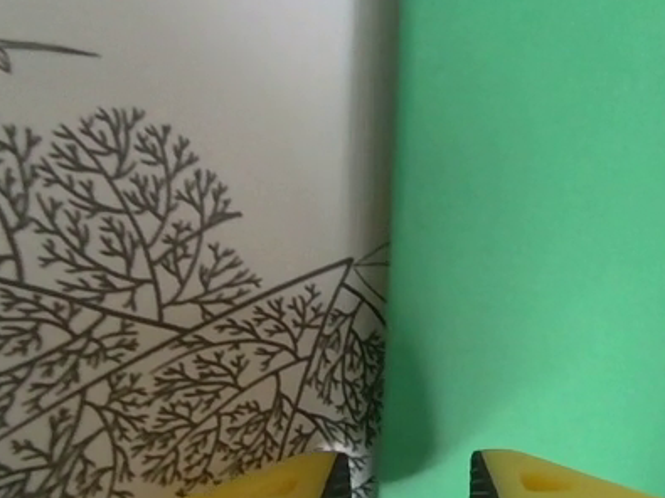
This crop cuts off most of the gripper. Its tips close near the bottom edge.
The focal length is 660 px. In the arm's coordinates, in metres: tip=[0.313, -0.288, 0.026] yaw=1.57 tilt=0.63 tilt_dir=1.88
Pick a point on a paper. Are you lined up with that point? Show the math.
Paper: at (578, 221)
Going straight down, the gripper lands at: (384, 456)
Offset right in the picture ~ 0.041 m
Offset up in the picture ~ 0.030 m
Picture right, in the arm's axes = (cos(yaw), sin(yaw)) = (cos(1.57), sin(1.57)) = (0.001, 1.000)
Picture up, in the arm's axes = (-sin(yaw), cos(yaw)) = (-1.000, 0.001)
Move = offset right * picture right + offset up * picture up = 0.041 * (0.001, 1.000) + 0.030 * (-1.000, 0.001) = (-0.030, 0.041) m
New position = tip + move = (0.313, -0.288) + (-0.030, 0.041) = (0.283, -0.247) m
Length of the move = sqrt((-0.030)**2 + 0.041**2) = 0.051 m
Lined up (within 0.02 m)? 0.051 >= 0.02, so no
